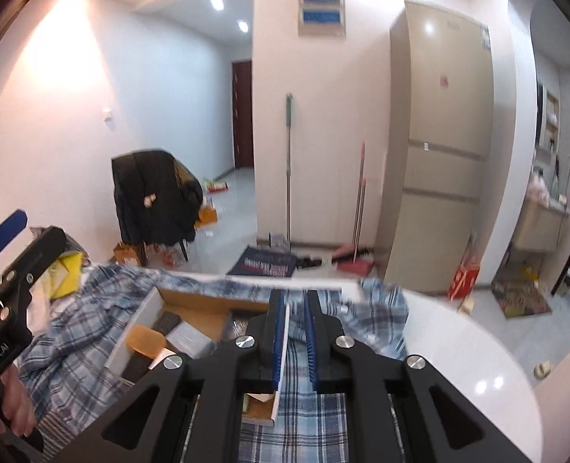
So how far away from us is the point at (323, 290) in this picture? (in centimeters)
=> That's 42 centimeters.
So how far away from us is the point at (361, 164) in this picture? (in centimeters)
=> That's 137 centimeters.
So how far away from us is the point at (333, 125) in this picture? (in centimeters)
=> That's 145 centimeters.
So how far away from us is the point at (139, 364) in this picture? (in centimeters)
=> That's 26 centimeters.
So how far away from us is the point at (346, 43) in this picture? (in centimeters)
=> That's 116 centimeters.
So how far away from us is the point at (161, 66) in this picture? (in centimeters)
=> That's 186 centimeters.
